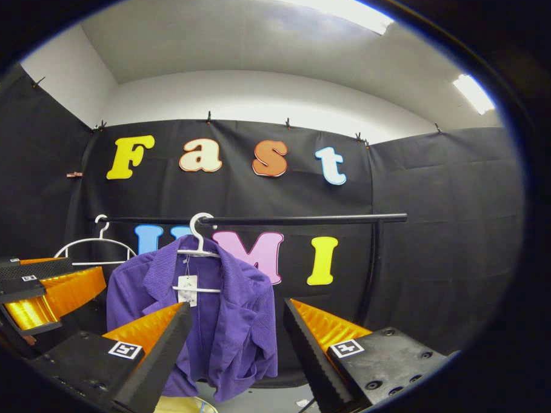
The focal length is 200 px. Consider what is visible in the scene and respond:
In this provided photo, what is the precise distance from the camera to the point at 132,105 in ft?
3.83

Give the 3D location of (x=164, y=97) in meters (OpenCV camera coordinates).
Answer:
(-0.904, -1.122, 1.255)

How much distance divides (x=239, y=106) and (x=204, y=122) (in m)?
0.50

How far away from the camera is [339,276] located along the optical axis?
0.95 metres

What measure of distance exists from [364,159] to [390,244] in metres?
0.65

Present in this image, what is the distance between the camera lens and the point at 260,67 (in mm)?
1493

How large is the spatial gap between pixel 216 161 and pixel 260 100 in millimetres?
868

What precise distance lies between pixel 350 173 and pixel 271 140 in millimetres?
531

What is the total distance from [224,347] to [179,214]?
0.71m

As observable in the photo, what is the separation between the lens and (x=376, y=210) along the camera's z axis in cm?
112.6

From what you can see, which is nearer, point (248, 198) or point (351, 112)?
point (248, 198)

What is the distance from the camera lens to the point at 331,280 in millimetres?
932

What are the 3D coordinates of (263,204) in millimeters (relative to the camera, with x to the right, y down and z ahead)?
(-59, -8, 954)

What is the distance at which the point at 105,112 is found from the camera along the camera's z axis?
107.9 cm

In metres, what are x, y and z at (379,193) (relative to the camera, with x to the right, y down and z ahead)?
(0.693, -0.101, 1.151)

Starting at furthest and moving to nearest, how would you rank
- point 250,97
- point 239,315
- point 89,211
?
point 250,97
point 89,211
point 239,315

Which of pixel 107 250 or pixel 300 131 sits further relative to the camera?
pixel 300 131

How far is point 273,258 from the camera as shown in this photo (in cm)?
87.2

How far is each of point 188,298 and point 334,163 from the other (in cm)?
108.5

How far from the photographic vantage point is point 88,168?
2.346ft

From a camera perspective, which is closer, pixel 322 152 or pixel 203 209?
pixel 203 209

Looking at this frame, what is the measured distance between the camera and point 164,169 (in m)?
0.86

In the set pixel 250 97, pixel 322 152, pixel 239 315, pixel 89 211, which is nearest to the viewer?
pixel 239 315
